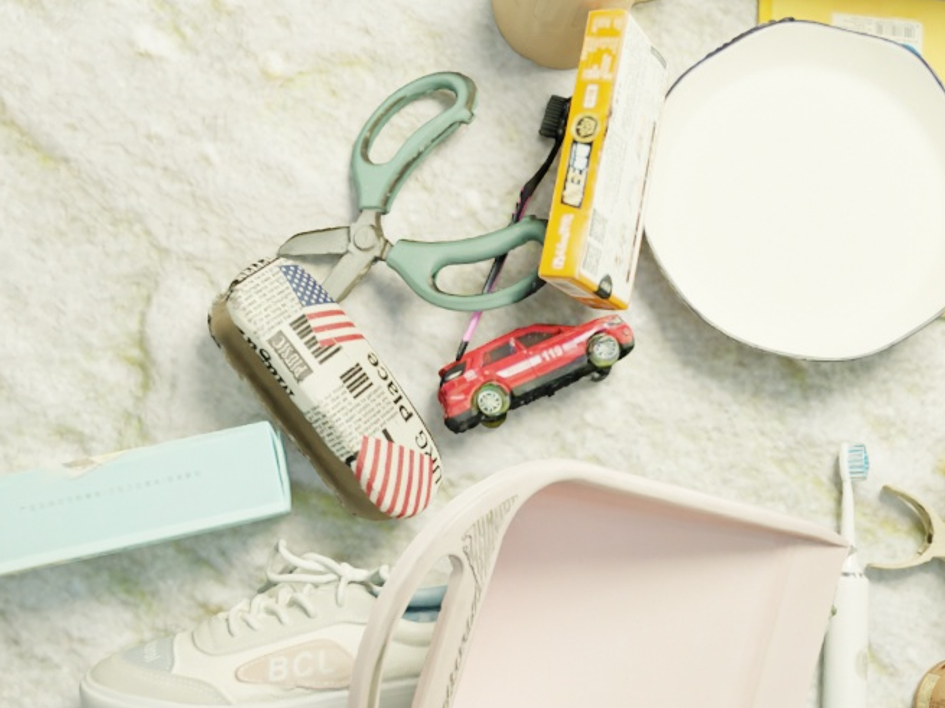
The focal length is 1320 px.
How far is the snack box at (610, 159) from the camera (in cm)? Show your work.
Opposite edges: (631, 13), (578, 300)
Physical size parallel to the image plane: about 16.3 cm
Apparent size = sqrt((631 - 578)^2 + (300 - 13)^2) = 292 px
Distance = focal length * physical size / apparent size = 1320 * 16.3 / 292 = 73.7 cm
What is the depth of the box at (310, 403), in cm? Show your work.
Opposite edges: (237, 276), (425, 508)
Physical size parallel to the image plane: about 16.2 cm
Apparent size = sqrt((425 - 237)^2 + (508 - 276)^2) = 299 px
Distance = focal length * physical size / apparent size = 1320 * 16.2 / 299 = 71.5 cm
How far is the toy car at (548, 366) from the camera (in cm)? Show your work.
Opposite edges: (440, 405), (628, 324)
Physical size parallel to the image plane: about 11.8 cm
Apparent size = sqrt((628 - 440)^2 + (405 - 324)^2) = 205 px
Distance = focal length * physical size / apparent size = 1320 * 11.8 / 205 = 76.0 cm
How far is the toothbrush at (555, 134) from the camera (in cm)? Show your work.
Opposite edges: (560, 96), (462, 356)
Physical size parallel to the image plane: about 16.2 cm
Apparent size = sqrt((560 - 462)^2 + (356 - 96)^2) = 278 px
Distance = focal length * physical size / apparent size = 1320 * 16.2 / 278 = 76.9 cm
